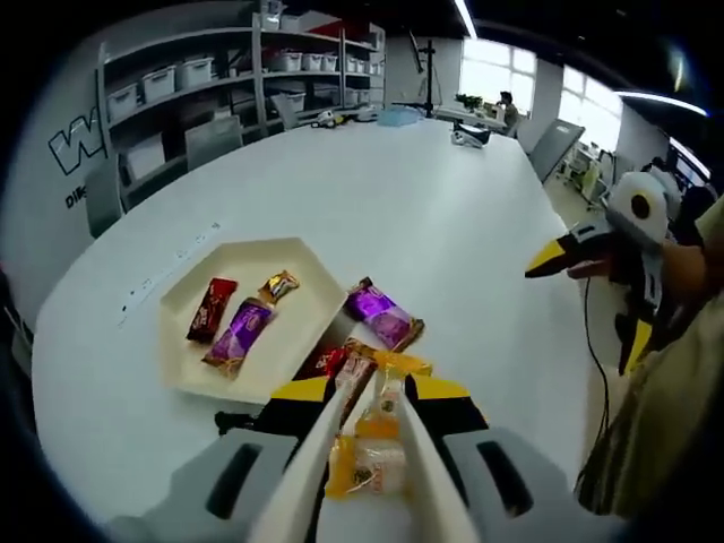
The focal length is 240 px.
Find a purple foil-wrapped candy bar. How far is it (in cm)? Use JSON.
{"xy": [368, 304], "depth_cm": 22.6}
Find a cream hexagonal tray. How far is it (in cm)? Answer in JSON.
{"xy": [308, 310], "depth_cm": 23.5}
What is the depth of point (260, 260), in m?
0.282
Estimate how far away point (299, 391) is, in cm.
8.7
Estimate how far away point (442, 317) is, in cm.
23.5
